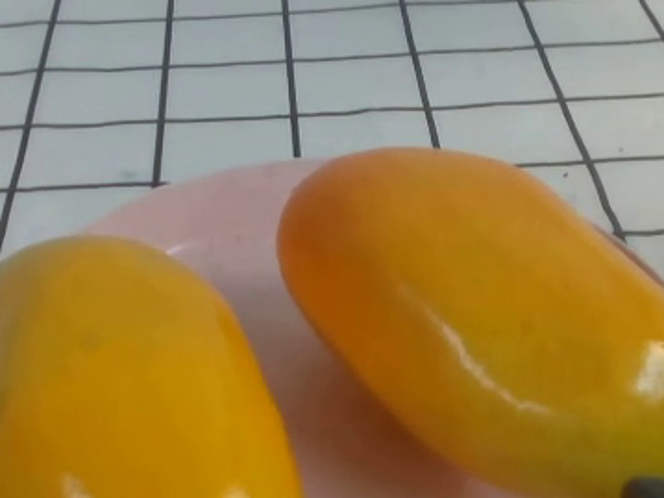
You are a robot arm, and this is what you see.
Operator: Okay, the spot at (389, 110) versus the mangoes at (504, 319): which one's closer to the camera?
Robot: Of the spot at (389, 110) and the mangoes at (504, 319), nearest the camera position is the mangoes at (504, 319).
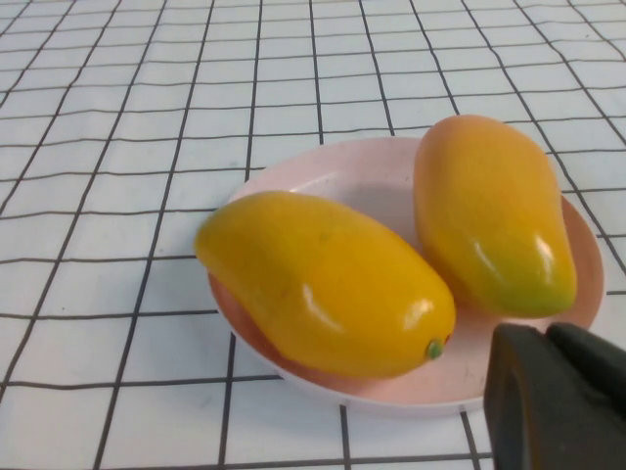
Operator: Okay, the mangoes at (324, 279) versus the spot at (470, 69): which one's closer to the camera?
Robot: Of the mangoes at (324, 279) and the spot at (470, 69), nearest the camera position is the mangoes at (324, 279).
